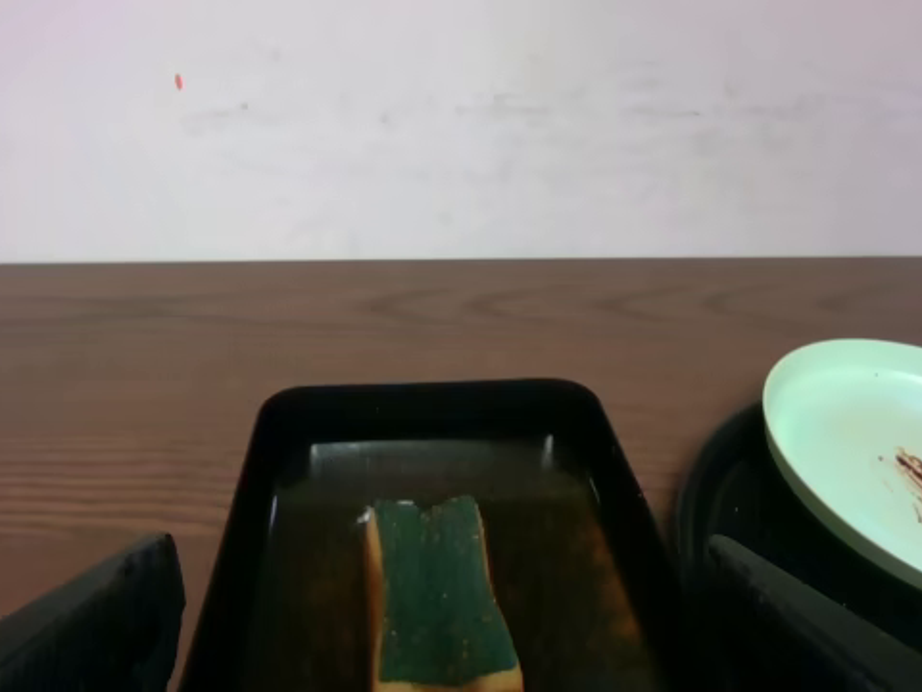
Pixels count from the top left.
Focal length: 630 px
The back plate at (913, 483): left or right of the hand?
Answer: right
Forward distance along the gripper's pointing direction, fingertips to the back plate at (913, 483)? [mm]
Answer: 186 millimeters
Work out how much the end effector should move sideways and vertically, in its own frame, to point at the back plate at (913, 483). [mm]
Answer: right: 247 millimeters / down: 132 millimeters
